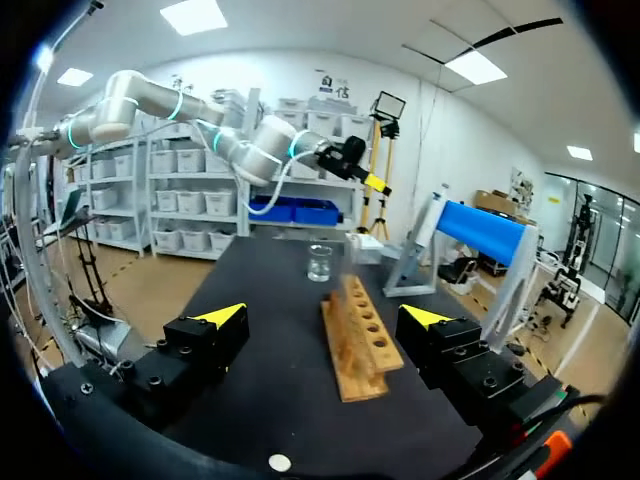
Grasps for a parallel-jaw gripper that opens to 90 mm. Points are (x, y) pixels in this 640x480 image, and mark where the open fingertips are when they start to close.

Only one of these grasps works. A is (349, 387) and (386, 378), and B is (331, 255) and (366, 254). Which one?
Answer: B

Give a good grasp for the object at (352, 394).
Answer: [[335, 253], [361, 254]]

